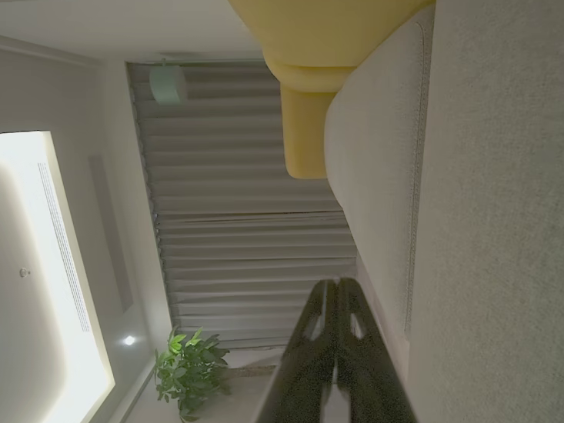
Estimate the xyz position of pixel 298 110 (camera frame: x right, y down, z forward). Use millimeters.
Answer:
(129, -715, 2824)

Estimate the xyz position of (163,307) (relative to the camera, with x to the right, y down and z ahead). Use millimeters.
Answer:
(-1286, 1053, 4233)

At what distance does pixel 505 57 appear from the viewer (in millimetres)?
207

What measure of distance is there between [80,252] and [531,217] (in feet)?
11.87

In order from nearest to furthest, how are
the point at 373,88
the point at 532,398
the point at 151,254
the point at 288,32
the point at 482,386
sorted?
1. the point at 532,398
2. the point at 482,386
3. the point at 373,88
4. the point at 288,32
5. the point at 151,254

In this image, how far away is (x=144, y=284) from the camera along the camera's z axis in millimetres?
4172

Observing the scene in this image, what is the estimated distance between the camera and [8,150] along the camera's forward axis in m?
2.77

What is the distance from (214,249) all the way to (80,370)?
1.60 m

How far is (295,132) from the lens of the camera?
2.89 metres

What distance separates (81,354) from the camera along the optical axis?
3.40 m

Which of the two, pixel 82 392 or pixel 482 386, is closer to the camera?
pixel 482 386

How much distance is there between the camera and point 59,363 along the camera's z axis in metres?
3.13

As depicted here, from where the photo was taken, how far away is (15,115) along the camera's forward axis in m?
2.76

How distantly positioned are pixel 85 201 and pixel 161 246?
0.90 m

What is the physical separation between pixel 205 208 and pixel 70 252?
124.1cm

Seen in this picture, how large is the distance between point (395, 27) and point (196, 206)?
11.132ft

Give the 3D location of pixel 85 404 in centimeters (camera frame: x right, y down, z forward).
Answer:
(-171.6, 167.8, 331.8)

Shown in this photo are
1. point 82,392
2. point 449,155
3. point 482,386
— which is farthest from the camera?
point 82,392

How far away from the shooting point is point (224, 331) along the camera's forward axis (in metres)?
4.30

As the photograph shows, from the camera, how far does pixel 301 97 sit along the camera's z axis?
9.130ft

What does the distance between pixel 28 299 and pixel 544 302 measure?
343.3cm

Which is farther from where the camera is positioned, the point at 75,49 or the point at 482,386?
the point at 75,49

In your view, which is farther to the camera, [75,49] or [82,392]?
[82,392]
